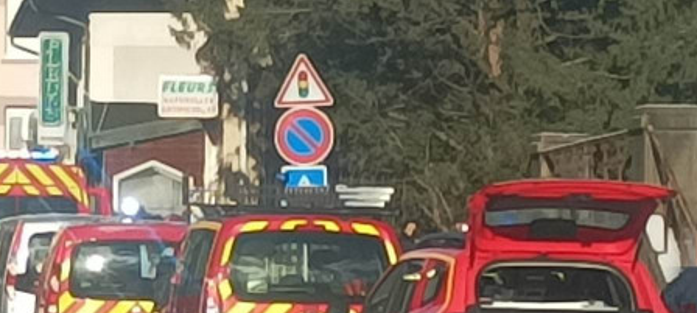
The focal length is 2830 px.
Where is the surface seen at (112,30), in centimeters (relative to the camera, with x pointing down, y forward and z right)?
(-311, 6994, -582)

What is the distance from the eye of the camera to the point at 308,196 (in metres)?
31.0

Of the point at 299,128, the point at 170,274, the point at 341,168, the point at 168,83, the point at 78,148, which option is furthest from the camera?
the point at 78,148

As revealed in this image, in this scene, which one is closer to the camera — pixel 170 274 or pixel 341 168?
pixel 170 274

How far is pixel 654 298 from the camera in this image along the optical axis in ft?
56.3

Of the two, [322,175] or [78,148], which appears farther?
[78,148]

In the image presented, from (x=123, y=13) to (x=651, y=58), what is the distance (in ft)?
117

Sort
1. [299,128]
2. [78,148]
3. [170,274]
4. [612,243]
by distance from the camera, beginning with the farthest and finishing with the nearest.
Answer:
[78,148]
[299,128]
[170,274]
[612,243]

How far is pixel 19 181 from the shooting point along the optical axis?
34.2 metres

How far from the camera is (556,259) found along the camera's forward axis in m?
17.0

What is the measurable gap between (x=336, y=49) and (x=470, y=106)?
2418 mm

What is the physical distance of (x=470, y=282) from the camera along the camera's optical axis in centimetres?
1688

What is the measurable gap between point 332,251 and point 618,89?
48.3 ft

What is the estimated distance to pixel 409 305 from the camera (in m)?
17.7

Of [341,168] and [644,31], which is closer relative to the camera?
[644,31]

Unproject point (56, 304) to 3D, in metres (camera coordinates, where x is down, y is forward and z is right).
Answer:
(1.31, 25.06, -2.59)

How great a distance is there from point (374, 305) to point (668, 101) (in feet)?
59.8

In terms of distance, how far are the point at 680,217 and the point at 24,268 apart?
7.19 meters

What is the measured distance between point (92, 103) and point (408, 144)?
31.1m

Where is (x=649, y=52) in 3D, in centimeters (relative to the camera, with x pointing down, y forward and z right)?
(-133, 3606, 384)

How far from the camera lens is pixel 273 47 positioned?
135 ft

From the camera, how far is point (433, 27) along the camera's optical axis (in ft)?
124

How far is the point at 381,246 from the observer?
21.5m
